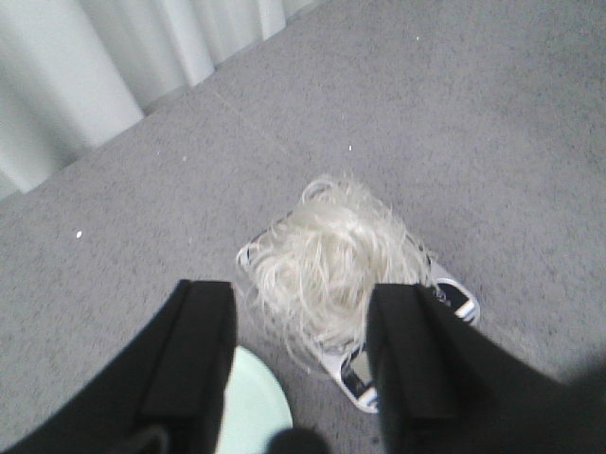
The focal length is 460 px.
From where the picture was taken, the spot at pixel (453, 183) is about 53.7 cm away.
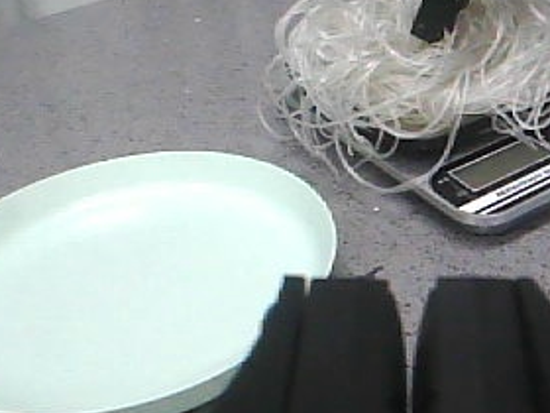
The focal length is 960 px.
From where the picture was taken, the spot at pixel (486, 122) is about 48.6 cm away.
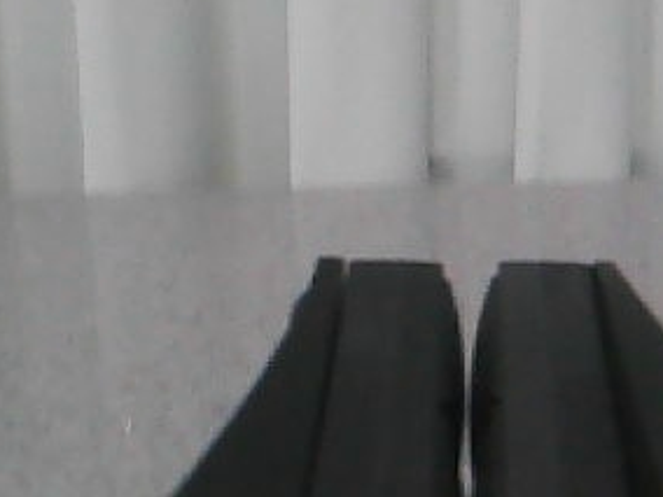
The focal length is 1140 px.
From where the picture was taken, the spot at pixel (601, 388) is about 9.5 cm away.
